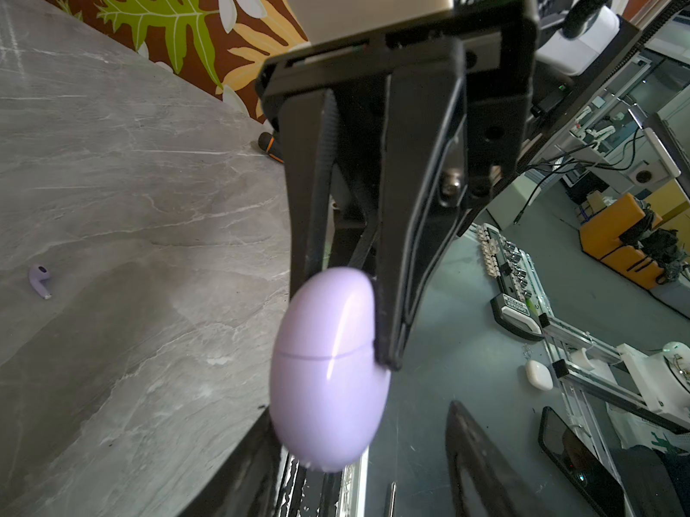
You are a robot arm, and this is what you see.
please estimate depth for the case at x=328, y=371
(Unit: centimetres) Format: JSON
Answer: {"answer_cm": 6.5}
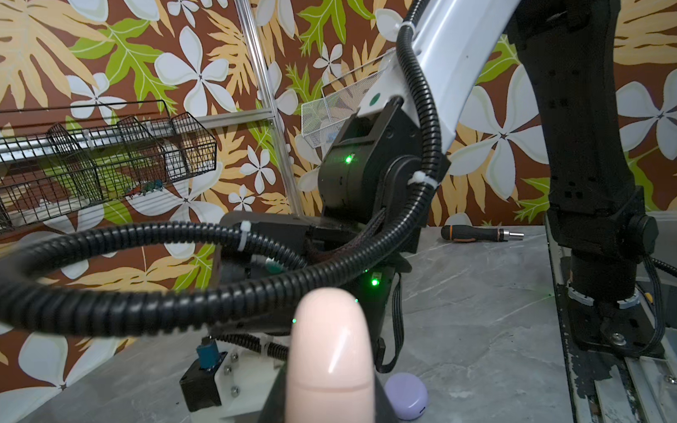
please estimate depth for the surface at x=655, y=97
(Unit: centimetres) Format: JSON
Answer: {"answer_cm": 51.6}
